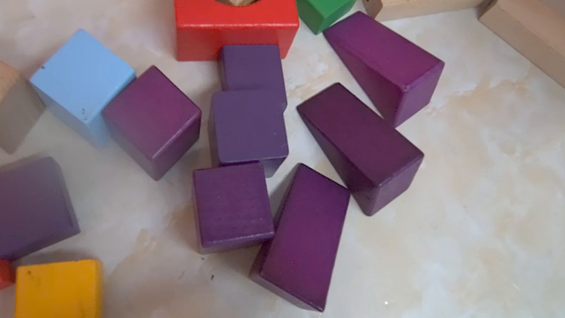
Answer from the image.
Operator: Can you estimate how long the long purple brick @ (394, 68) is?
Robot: around 62 mm
